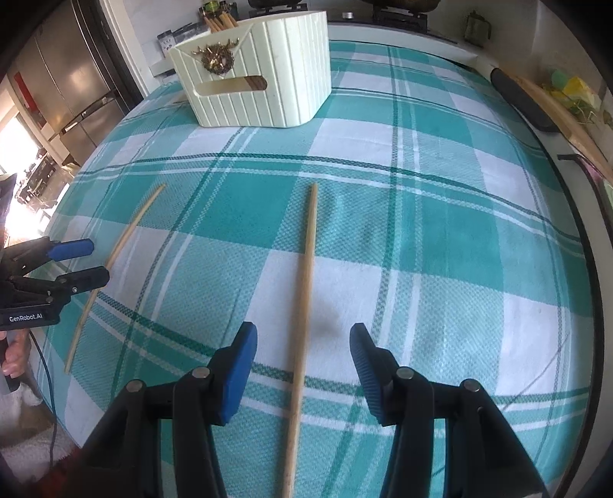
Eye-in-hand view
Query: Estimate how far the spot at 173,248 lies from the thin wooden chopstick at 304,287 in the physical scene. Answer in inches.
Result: 4.5 in.
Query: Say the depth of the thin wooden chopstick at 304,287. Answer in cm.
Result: 14.8 cm.
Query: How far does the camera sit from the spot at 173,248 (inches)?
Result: 6.8 in.
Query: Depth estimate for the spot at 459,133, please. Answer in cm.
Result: 20.2 cm.
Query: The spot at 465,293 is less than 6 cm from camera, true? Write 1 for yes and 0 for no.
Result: 0
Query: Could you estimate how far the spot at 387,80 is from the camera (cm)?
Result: 27.1 cm.
